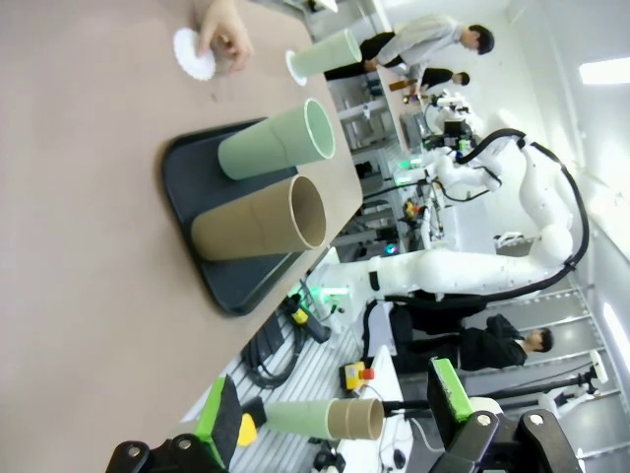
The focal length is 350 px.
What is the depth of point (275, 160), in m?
0.46
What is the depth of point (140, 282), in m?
0.35
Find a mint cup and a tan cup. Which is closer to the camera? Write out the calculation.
Mint cup: at (296, 137), depth ≈ 42.3 cm
Tan cup: at (355, 419), depth ≈ 64.6 cm
Comparison: 42.3 < 64.6
Closer to the camera: mint cup
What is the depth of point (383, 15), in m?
3.20
